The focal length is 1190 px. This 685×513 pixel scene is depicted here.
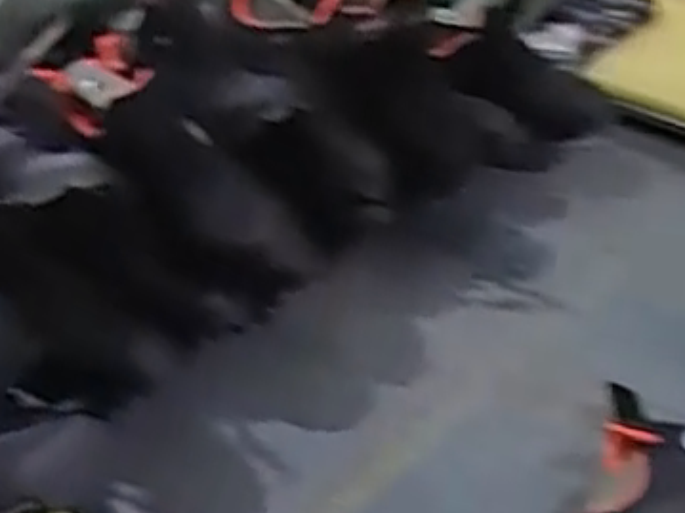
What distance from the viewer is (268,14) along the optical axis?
3.610ft

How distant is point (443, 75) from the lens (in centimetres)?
115.7

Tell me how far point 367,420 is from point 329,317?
0.122 meters

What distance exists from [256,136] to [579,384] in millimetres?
335

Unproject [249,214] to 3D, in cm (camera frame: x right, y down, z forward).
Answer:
(-7.4, -3.4, 96.1)

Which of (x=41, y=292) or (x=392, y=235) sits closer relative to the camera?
(x=41, y=292)

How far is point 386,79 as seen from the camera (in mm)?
1055

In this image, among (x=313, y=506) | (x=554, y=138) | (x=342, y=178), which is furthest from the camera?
(x=554, y=138)

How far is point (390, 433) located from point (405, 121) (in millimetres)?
293

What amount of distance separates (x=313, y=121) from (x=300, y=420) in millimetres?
251

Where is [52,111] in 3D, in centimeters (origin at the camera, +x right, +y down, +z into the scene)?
(-24.1, -12.1, 101.1)

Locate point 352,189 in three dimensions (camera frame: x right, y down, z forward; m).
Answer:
(0.009, -0.059, 1.048)

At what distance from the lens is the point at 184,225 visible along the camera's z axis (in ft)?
3.177

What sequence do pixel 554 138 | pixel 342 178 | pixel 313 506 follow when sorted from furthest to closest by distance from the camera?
pixel 554 138 > pixel 342 178 > pixel 313 506

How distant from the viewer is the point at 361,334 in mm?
1022

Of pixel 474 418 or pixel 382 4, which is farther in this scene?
pixel 382 4

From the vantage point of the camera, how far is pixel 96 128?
0.986 meters

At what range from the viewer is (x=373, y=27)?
3.453ft

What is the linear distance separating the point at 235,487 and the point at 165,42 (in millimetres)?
408

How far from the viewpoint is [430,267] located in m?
1.111

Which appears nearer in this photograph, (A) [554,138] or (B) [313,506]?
(B) [313,506]

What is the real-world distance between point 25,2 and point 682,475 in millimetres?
967

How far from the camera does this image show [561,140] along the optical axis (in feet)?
3.948
